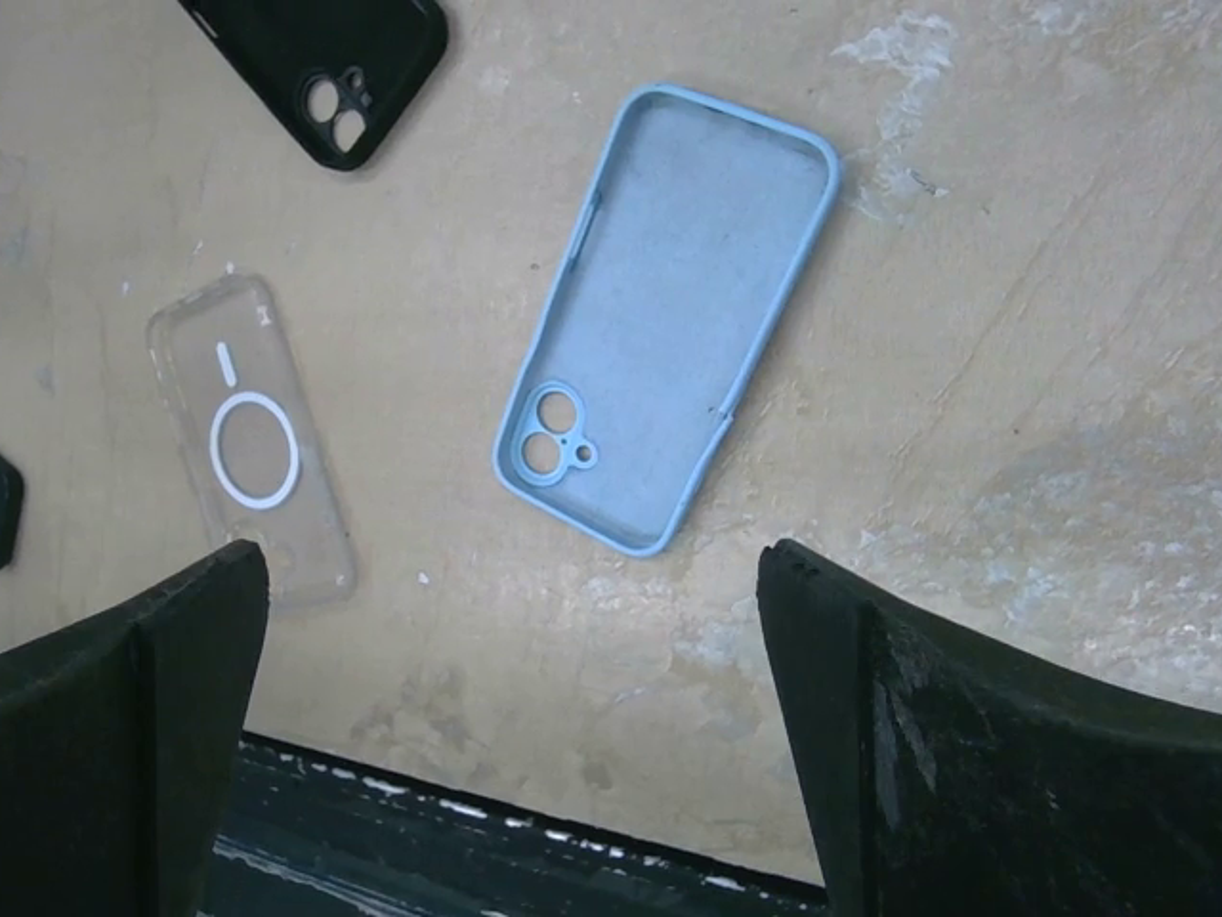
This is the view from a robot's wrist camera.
is the light blue case seen at (711, 195) thinner than 100mm across
A: Yes
B: No
A

How far does the light blue case seen at (711, 195) extend at its longest?
A: 154mm
B: 110mm
C: 55mm
D: 78mm
A

If you measured straight from the light blue case seen at (711, 195) to the phone case seen at (352, 48) with a ruler, what would you get?
A: 156mm
B: 259mm
C: 432mm
D: 719mm
A

closest to cam between the light blue case seen at (711, 195) and the phone case seen at (352, 48)?
A: the light blue case
B: the phone case
A

